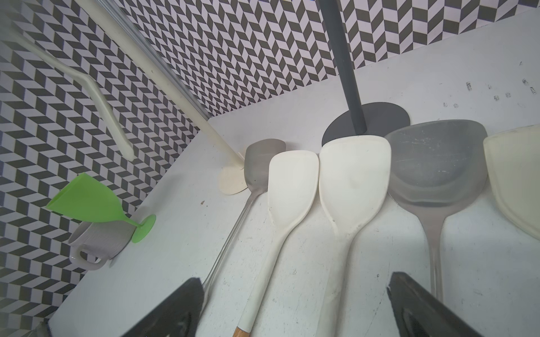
[INFO] forward distance from the jaw tips along the approach axis to the spatula near column 355, row 158: 156 mm
[INFO] end effector lateral offset to the spatula near column 355, row 158: 89 mm to the right
